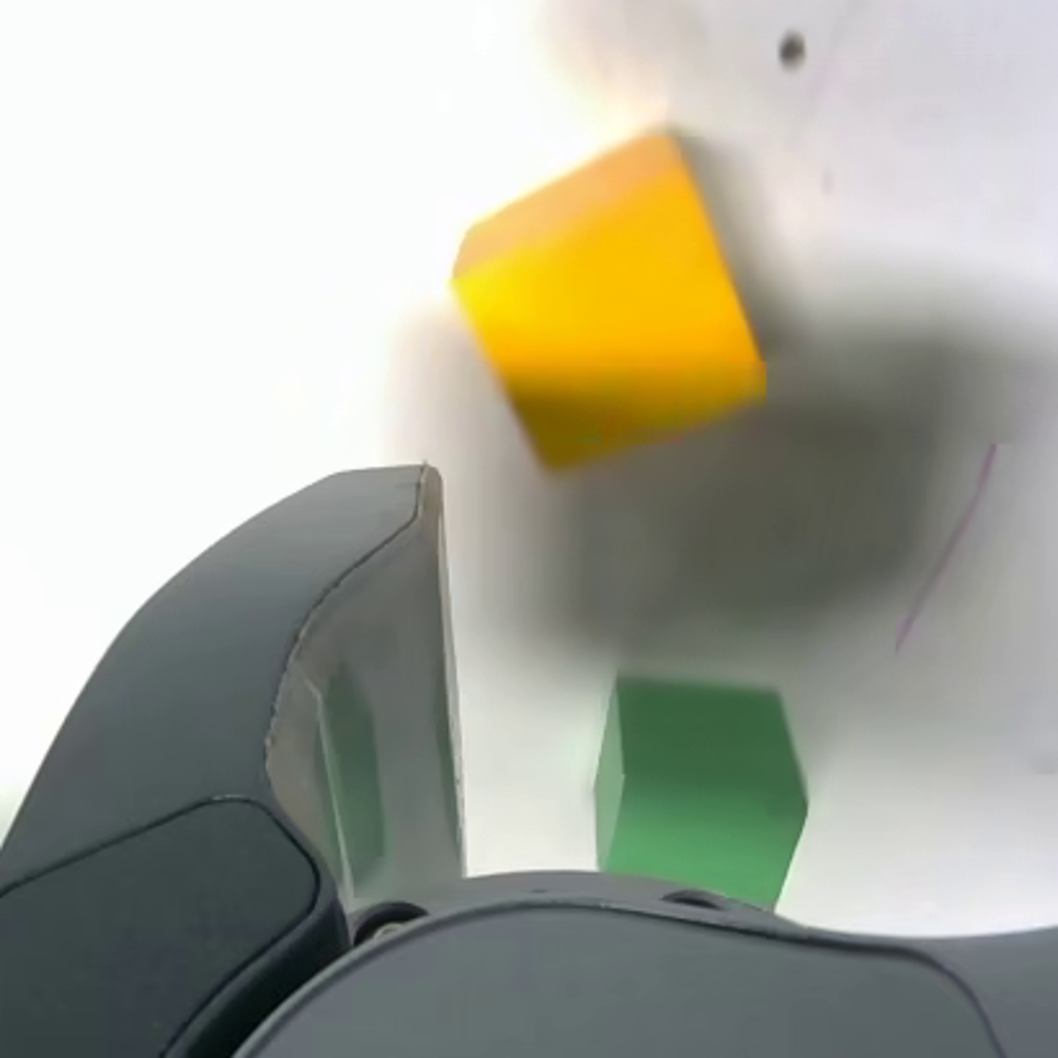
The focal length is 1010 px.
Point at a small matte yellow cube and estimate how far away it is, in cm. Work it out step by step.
Pixel: (599, 298)
Opposite edges: (490, 359), (722, 257)
Apparent size = √((722 - 490)² + (359 - 257)²) = 253 px
True size ≈ 3.9 cm
Distance from the camera = focal length · true size / apparent size = 1010 · 3.9 / 253 = 15.6 cm
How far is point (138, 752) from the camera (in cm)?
8.0
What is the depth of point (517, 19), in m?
0.176
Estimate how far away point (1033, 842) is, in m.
0.264
